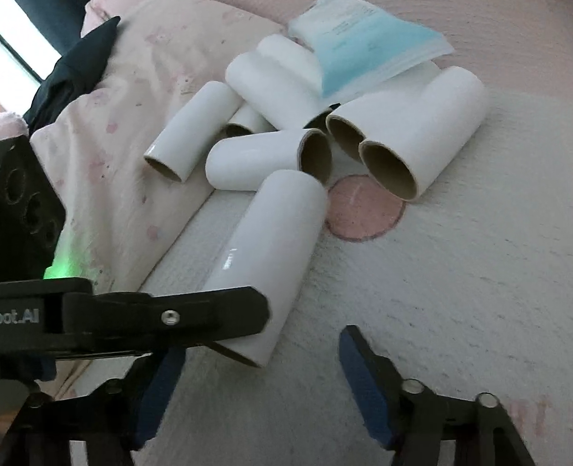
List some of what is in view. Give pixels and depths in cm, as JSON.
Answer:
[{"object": "blue-and-white packet", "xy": [364, 50], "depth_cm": 15.2}]

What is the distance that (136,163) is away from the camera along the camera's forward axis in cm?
22.6

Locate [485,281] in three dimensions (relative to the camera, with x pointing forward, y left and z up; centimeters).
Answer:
(10.0, -8.8, -1.9)

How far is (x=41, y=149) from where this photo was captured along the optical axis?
22.6cm

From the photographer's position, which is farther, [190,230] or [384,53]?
[190,230]

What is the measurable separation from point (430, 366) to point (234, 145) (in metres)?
0.18

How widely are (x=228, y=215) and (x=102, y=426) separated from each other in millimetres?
180

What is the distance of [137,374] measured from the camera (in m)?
0.07

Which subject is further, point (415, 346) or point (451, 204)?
point (451, 204)

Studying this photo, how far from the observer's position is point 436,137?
0.411ft

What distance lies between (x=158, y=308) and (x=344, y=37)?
20.0 cm

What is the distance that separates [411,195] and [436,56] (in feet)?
0.32

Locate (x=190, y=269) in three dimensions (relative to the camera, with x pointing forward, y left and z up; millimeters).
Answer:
(199, 71, -26)

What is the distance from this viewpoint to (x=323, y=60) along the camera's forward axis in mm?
170

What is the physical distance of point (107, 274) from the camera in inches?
8.28

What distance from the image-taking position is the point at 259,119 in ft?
0.74

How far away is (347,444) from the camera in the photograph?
8.7 cm

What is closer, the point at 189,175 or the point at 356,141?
the point at 356,141
